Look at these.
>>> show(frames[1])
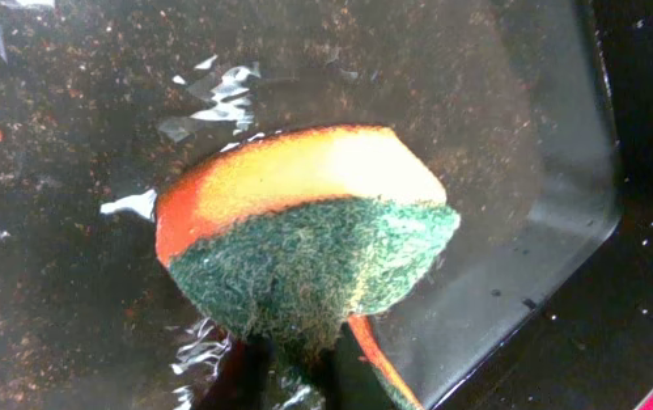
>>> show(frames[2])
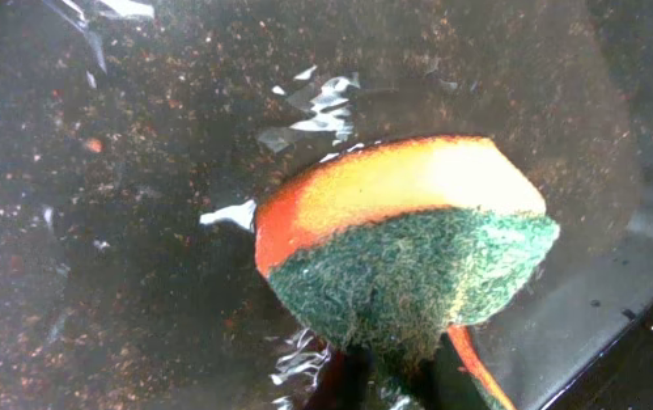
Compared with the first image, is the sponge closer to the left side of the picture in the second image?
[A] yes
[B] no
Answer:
[B]
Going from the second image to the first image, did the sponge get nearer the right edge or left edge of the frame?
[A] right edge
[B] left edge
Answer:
[B]
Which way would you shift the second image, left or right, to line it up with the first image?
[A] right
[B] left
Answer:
[B]
